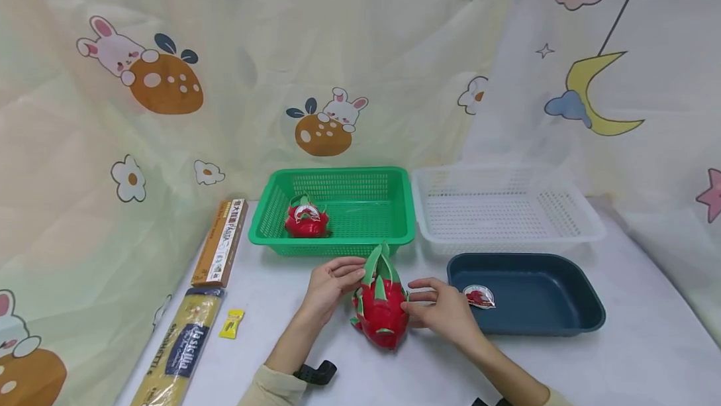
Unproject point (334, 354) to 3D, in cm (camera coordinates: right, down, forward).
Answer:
(-4.6, 30.0, 54.5)

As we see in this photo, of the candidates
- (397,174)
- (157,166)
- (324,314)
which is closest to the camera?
(324,314)

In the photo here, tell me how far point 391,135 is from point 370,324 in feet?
1.435

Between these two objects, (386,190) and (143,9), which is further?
(386,190)

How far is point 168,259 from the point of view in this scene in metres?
0.609

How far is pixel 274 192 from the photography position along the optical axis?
759 millimetres

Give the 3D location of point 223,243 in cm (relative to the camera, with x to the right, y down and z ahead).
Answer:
(-32.2, 10.5, 71.6)

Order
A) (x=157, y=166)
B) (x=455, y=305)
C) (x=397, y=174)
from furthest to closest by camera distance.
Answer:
1. (x=397, y=174)
2. (x=157, y=166)
3. (x=455, y=305)

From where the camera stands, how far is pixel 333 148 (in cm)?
73.3

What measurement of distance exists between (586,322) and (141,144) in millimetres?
880

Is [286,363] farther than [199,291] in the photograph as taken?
No

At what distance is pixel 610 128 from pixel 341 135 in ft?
1.705

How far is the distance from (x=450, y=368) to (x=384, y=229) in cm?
35.8

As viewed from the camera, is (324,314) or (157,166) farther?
(157,166)

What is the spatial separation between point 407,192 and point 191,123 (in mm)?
503

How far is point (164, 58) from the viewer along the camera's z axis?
1.783 feet

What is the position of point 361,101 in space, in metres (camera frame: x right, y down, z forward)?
(0.001, -0.224, 0.615)

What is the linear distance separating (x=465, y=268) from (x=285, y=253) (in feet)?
1.285

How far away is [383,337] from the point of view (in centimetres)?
51.0

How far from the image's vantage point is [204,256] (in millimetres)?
690

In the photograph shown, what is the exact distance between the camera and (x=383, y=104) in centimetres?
62.7

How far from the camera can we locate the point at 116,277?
0.477 m

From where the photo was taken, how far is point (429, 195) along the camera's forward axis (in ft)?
2.739
